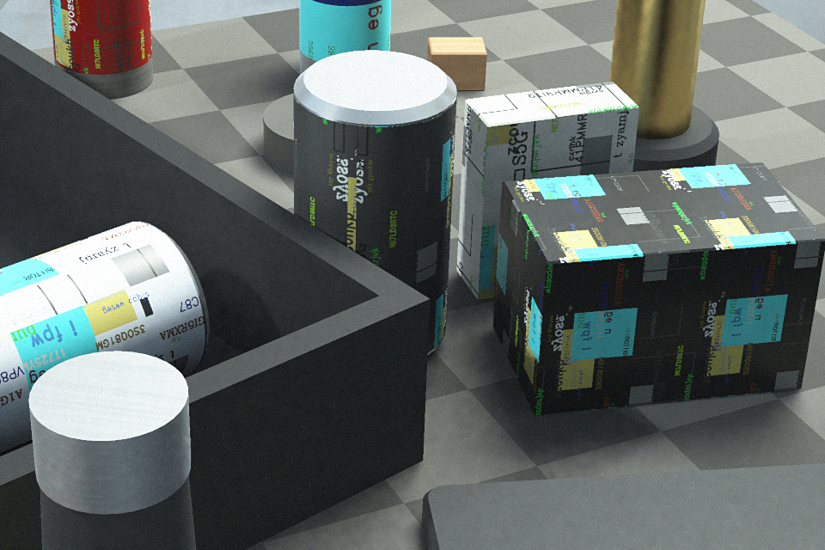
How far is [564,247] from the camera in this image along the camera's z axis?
71.5 centimetres

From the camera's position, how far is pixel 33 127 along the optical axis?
33.53 inches

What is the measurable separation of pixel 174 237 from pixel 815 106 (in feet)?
1.33

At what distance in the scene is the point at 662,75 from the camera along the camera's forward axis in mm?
869

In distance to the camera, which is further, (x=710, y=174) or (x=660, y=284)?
(x=710, y=174)

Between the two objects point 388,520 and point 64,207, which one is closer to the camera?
point 388,520

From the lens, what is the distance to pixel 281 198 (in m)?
0.90

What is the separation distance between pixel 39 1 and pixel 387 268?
56.89 inches

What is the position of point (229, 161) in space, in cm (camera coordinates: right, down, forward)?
(-9.4, -5.8, 92.9)

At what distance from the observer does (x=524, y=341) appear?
74.7 centimetres

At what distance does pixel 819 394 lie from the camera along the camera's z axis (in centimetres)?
76.3

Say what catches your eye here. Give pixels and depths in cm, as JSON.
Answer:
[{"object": "can", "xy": [381, 165], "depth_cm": 71.2}, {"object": "block", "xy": [460, 60], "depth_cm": 99.9}]

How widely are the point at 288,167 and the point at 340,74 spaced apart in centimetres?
19.1

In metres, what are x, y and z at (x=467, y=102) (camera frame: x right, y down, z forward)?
(0.024, -0.076, 0.793)

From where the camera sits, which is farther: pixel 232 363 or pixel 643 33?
pixel 643 33

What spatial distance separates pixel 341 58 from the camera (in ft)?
2.45

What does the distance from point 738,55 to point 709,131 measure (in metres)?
0.18

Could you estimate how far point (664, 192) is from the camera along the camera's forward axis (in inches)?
29.80
